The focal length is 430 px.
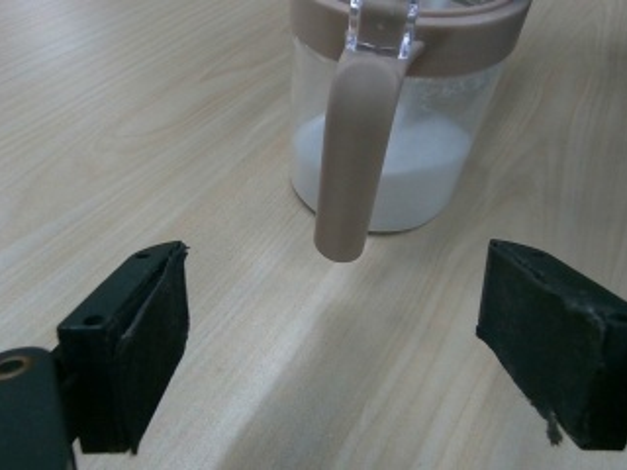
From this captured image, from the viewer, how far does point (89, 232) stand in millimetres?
185

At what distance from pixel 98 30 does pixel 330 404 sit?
1.031ft

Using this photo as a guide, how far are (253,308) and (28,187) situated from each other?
13.1 cm

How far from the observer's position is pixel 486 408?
0.144m

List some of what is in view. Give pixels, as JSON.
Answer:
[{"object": "jar", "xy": [394, 147]}]

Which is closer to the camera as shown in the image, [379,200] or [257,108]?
[379,200]

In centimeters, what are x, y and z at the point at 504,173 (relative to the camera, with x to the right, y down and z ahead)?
(9.9, -3.2, 22.3)

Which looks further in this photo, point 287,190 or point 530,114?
point 530,114

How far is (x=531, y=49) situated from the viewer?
317 mm

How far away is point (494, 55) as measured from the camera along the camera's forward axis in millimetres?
133

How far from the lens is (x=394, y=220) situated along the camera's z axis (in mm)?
184

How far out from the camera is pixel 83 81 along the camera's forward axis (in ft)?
0.866

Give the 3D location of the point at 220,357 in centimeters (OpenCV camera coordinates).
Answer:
(-3.3, 4.4, 15.1)

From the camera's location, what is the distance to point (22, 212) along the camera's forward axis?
19.0 cm

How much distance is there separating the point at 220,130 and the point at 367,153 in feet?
0.453

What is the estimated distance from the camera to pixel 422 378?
0.492 ft

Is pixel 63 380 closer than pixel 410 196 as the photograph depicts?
Yes

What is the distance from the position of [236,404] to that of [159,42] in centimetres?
26.7
